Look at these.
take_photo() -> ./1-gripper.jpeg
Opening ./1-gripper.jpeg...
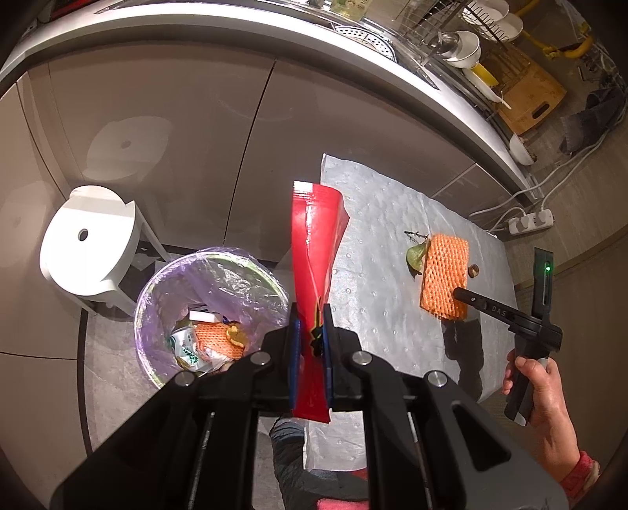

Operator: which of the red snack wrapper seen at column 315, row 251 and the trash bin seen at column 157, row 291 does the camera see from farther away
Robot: the trash bin
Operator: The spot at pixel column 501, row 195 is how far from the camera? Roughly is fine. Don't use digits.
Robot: four hundred ninety-seven millimetres
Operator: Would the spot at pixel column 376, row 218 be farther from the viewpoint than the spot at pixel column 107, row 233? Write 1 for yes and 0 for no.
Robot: 0
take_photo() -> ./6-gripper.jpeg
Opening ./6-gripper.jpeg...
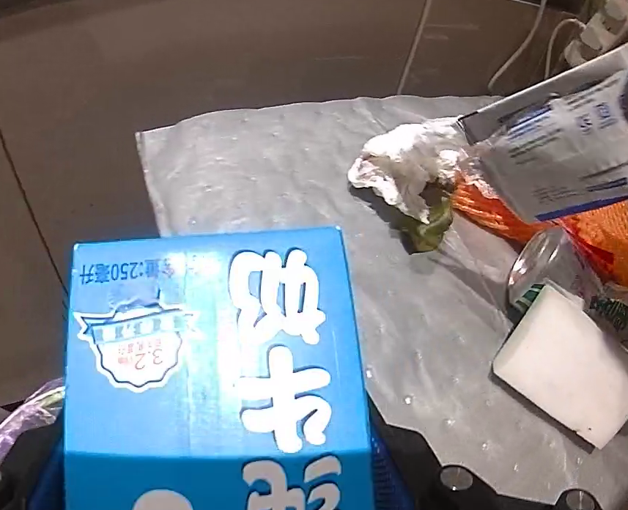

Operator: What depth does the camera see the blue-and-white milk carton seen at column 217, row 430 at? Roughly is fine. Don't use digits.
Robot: eighty-one millimetres
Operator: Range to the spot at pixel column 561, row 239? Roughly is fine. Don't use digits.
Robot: two hundred sixty-three millimetres
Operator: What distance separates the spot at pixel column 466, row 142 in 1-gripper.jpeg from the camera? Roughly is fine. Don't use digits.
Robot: three hundred sixty-nine millimetres
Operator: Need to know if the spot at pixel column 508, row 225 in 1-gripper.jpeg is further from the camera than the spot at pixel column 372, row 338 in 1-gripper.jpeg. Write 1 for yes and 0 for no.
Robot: 1
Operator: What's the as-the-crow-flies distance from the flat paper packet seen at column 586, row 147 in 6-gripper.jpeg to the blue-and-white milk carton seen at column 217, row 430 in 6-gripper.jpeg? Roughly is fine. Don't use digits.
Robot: one hundred eighty-six millimetres
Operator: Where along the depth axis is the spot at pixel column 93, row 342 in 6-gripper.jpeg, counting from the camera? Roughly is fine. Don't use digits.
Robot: eighty-four millimetres
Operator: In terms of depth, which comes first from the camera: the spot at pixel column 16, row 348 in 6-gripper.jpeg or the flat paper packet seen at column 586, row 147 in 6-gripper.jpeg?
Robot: the flat paper packet seen at column 586, row 147 in 6-gripper.jpeg
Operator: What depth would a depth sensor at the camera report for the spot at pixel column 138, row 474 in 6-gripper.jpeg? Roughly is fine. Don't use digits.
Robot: seventy-four millimetres
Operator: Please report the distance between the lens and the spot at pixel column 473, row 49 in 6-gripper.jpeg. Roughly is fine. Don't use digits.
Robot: five hundred thirty millimetres
